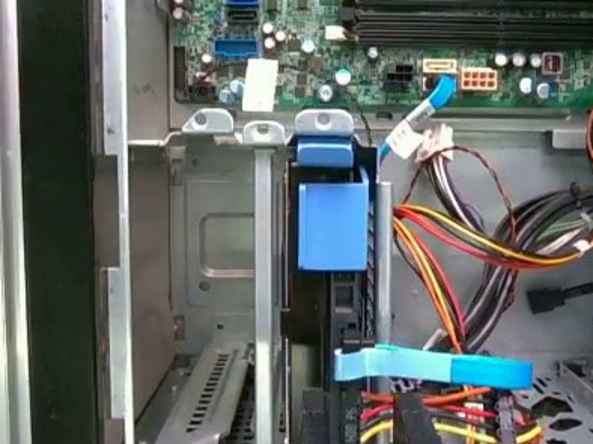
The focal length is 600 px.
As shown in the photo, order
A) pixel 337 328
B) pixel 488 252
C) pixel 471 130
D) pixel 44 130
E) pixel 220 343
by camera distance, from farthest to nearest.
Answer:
1. pixel 220 343
2. pixel 471 130
3. pixel 488 252
4. pixel 337 328
5. pixel 44 130

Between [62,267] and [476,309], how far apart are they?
0.601 feet

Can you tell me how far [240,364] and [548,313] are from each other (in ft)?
0.584

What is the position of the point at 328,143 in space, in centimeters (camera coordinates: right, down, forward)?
(1.0, -2.3, 17.5)

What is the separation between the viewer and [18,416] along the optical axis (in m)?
0.360

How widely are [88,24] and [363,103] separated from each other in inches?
7.05

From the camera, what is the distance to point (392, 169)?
0.323 metres

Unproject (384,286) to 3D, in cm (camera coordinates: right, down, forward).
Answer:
(2.8, 2.0, 19.0)

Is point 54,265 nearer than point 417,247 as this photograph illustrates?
Yes

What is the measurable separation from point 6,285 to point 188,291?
106 mm

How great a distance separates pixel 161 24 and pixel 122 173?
0.153m

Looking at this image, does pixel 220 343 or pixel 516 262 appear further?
pixel 220 343

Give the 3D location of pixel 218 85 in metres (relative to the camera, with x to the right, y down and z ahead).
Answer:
(-0.041, -0.072, 0.312)

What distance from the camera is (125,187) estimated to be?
170mm

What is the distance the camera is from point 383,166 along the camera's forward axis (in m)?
0.323

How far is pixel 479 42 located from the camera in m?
0.299

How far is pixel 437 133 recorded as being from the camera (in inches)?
12.36

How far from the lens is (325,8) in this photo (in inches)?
12.00

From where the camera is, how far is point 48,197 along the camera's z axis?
0.164 meters

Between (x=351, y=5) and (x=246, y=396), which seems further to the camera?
(x=351, y=5)

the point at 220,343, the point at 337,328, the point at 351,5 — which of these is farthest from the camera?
the point at 220,343

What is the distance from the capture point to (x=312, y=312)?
186 mm

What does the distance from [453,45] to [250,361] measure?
0.195 meters
